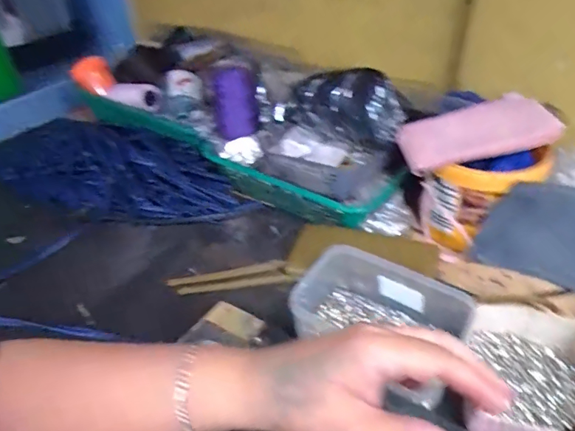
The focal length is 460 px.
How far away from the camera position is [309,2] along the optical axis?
3.554 feet

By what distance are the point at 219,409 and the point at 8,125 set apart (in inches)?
46.28

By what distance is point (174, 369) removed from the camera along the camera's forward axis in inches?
10.00

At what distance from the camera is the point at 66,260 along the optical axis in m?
0.742

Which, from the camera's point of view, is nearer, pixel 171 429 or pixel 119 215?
pixel 171 429

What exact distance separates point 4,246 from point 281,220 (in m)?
0.457

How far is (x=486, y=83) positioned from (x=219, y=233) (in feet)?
1.662

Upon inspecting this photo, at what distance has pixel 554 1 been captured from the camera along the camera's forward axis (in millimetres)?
621

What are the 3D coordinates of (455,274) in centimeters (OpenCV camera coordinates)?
(26.0, 9.1, 70.2)

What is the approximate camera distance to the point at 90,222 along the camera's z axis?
782 millimetres

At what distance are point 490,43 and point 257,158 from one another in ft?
1.413

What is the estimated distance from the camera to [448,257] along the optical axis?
0.677 m

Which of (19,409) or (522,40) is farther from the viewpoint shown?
(522,40)

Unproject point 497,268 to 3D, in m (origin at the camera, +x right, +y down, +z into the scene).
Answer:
(0.313, 0.079, 0.677)

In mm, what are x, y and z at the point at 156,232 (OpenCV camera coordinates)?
(-217, 28, 775)

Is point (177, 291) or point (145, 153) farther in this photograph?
point (145, 153)

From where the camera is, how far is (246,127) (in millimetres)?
856

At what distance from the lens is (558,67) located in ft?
2.235

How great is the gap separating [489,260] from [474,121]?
0.684 ft

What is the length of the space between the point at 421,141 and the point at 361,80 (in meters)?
0.132

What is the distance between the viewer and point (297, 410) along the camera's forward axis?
0.221 meters

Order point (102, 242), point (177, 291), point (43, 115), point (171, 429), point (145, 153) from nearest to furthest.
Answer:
point (171, 429) < point (177, 291) < point (102, 242) < point (145, 153) < point (43, 115)

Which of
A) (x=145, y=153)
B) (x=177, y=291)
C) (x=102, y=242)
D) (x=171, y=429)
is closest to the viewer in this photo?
(x=171, y=429)
